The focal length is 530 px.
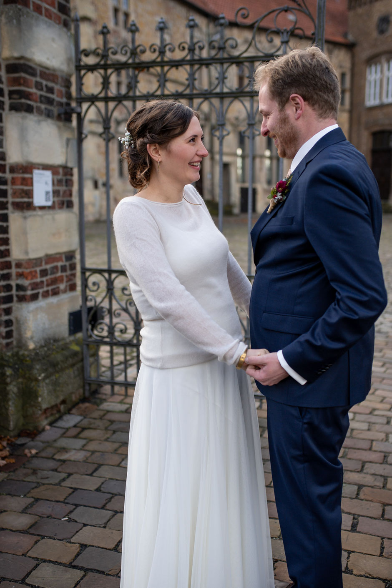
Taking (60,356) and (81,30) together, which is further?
(81,30)

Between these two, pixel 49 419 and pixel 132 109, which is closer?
pixel 49 419

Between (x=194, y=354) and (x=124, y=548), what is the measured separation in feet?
2.83

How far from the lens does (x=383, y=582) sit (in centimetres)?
239

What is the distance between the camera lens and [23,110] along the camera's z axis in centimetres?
375

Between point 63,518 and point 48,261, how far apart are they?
195 cm

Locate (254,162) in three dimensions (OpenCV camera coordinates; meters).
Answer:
(3.32, -7.47, 30.02)

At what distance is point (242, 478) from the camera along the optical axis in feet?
7.15

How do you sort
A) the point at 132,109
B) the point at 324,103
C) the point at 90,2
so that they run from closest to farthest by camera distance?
1. the point at 324,103
2. the point at 132,109
3. the point at 90,2

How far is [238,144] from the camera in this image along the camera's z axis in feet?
95.2

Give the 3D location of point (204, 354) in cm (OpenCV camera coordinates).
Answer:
(3, 24, 213)

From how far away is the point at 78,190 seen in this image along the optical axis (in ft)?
14.0

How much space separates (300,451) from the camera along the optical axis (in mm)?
1857

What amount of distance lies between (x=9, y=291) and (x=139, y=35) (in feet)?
72.5

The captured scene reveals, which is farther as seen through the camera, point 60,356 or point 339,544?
point 60,356

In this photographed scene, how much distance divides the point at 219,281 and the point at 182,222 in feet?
0.93

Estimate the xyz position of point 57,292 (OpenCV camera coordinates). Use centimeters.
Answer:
(-111, -1, 426)

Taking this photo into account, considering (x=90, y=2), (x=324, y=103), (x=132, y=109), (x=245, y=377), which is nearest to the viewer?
(x=324, y=103)

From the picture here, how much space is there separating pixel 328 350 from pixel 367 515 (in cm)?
169

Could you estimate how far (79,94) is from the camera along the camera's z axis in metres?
4.31

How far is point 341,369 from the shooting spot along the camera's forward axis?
185 cm

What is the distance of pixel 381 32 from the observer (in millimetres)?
30422

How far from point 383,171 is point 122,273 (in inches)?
1169
